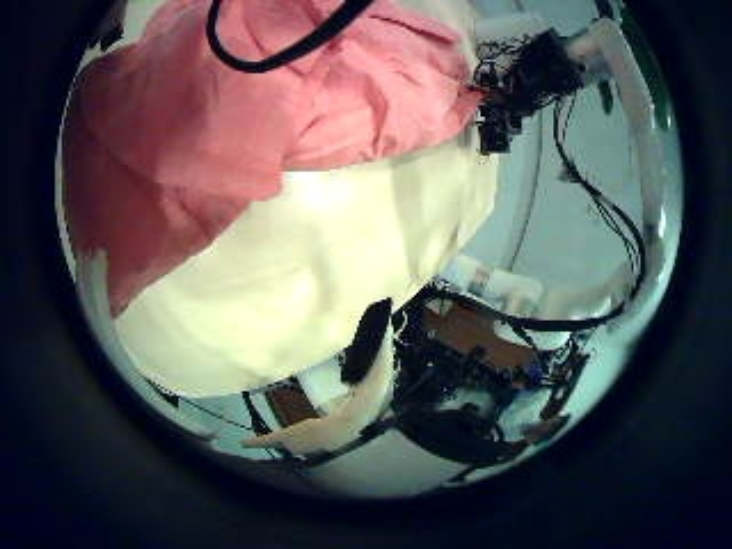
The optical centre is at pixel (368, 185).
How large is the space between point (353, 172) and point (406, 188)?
9.6 centimetres

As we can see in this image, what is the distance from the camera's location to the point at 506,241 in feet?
3.306

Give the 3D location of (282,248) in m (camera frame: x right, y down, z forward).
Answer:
(-0.088, 0.064, 0.159)

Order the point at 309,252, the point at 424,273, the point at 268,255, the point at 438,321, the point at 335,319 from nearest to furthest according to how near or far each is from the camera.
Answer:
the point at 268,255 < the point at 309,252 < the point at 335,319 < the point at 424,273 < the point at 438,321

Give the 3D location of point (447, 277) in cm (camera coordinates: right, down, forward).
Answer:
(23.4, 27.6, 45.0)

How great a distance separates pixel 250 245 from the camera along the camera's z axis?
0.139 meters

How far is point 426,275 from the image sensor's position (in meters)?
0.364

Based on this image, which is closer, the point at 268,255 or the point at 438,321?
the point at 268,255

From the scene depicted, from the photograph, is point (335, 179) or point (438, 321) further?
point (438, 321)

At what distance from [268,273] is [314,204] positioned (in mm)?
89

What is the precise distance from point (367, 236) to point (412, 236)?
0.106m

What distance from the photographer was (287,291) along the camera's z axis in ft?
0.551

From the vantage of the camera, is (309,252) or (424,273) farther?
(424,273)

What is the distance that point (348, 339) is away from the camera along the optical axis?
250mm

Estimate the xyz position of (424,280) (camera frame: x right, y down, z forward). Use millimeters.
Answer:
(130, 222, 363)

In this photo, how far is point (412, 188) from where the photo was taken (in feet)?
0.867

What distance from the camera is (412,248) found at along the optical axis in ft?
0.987

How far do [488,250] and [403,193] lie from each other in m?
1.360

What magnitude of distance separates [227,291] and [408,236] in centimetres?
26.5

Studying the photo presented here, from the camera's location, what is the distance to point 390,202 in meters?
0.240

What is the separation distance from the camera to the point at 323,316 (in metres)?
0.207

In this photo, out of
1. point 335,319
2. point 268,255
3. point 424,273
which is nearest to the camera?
point 268,255

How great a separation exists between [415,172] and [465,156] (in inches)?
7.39
